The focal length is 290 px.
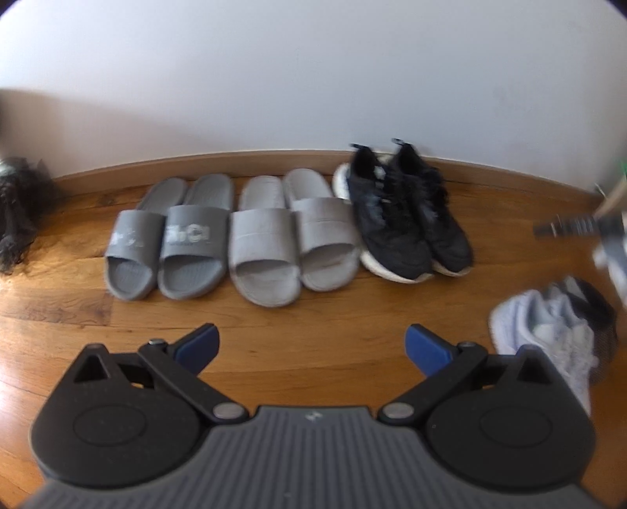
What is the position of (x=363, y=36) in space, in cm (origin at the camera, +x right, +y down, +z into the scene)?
(6.3, -36.4, 37.7)

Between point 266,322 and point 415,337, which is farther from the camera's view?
point 266,322

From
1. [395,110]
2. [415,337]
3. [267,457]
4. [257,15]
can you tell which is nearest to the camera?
[267,457]

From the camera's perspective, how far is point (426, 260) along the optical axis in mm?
431

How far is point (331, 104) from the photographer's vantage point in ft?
1.557

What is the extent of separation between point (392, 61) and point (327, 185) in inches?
10.26

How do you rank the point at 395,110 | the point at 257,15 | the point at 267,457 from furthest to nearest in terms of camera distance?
the point at 395,110
the point at 257,15
the point at 267,457

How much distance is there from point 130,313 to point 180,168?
29.4 cm

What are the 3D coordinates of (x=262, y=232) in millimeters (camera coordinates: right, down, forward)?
(-85, -41, 410)

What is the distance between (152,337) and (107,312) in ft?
0.330

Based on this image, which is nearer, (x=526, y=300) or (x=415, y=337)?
(x=415, y=337)

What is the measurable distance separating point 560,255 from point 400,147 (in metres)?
0.512

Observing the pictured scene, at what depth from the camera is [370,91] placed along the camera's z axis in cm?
46.0

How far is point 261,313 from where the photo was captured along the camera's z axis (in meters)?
0.408

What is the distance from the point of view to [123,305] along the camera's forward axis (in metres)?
0.383

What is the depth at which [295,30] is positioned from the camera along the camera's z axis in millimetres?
360

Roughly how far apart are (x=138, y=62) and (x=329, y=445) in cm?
56.9

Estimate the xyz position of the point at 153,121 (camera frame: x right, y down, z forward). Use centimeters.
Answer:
(-31.6, -25.9, 44.0)

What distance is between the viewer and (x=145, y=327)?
370 millimetres

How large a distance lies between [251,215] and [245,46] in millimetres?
281

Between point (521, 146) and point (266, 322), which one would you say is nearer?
point (266, 322)

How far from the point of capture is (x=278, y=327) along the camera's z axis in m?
0.400

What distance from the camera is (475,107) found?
0.496m
